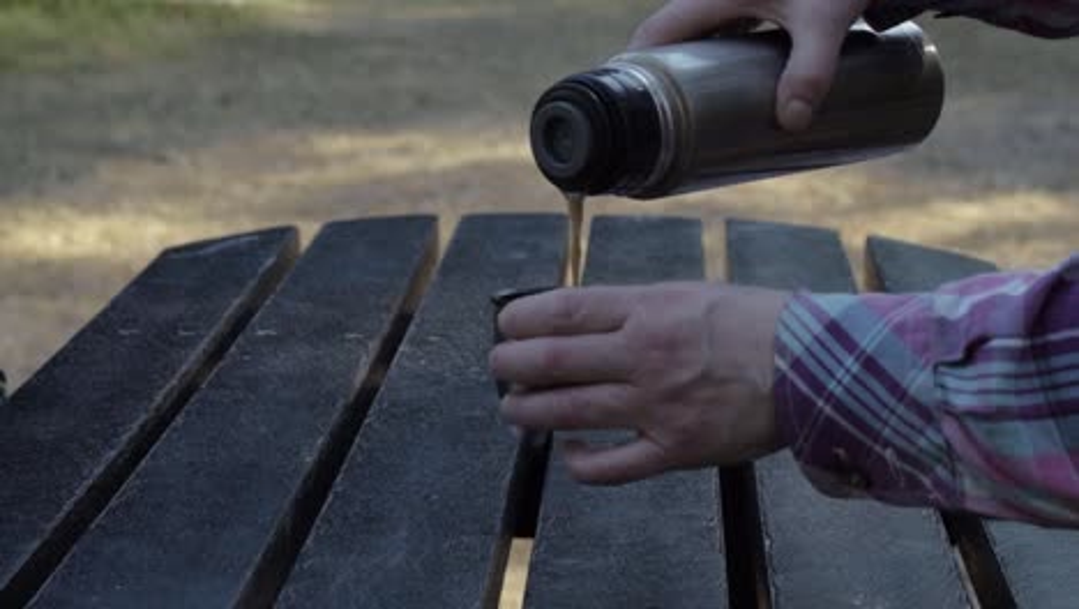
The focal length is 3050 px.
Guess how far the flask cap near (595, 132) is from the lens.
60.7 in.
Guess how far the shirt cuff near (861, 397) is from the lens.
56.8 in.
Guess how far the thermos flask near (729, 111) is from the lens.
64.1 in.
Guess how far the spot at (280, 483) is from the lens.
71.1 in.
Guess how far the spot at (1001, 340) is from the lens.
55.8 in.
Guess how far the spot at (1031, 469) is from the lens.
55.6 in.
